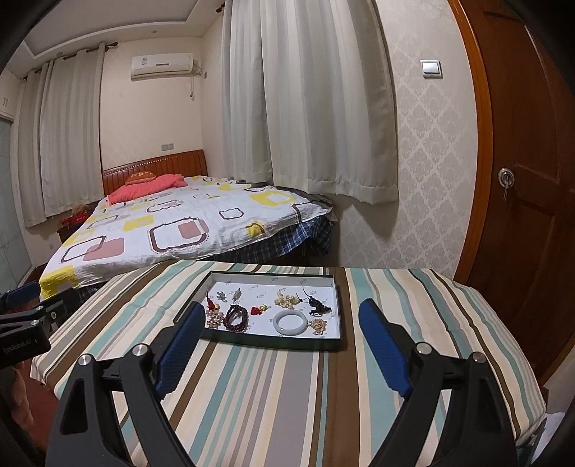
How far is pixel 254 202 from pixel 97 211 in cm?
166.5

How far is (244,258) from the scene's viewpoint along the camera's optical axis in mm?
996

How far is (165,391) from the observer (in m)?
0.060

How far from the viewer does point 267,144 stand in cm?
142.0

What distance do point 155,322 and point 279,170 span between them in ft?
3.897

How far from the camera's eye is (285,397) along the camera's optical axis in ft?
0.928

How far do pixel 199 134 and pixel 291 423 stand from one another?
10.396ft

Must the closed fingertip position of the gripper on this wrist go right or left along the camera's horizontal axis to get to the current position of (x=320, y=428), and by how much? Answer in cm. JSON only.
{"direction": "right", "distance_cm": 5.5}

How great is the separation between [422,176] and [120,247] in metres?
1.272

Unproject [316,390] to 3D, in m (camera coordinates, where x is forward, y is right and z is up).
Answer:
(0.291, 0.058, -0.227)

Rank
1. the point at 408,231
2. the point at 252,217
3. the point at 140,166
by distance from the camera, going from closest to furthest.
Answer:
the point at 408,231 < the point at 252,217 < the point at 140,166

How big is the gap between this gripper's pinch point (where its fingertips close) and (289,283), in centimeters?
43.6

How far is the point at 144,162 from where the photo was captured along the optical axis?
2.221 meters

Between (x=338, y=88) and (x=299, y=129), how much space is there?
308 millimetres

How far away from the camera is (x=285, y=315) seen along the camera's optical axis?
461 millimetres

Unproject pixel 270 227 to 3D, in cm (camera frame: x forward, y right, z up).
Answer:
(101.2, -4.4, 8.6)

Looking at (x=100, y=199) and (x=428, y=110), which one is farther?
(x=100, y=199)

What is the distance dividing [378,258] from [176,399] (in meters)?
1.039

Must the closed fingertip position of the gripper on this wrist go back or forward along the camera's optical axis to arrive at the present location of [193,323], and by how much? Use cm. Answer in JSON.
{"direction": "back", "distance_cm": 3.3}

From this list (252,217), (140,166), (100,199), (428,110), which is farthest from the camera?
(140,166)

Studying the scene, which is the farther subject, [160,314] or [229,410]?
[160,314]

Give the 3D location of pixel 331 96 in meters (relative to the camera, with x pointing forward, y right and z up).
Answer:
(0.880, 0.251, 0.742)

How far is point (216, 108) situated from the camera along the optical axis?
6.939ft

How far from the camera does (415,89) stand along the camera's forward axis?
23.28 inches

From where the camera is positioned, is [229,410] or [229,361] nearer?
[229,410]

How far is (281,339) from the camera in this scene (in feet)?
1.190

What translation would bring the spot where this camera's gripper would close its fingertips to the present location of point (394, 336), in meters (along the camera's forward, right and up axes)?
(-0.051, 0.047, -0.002)
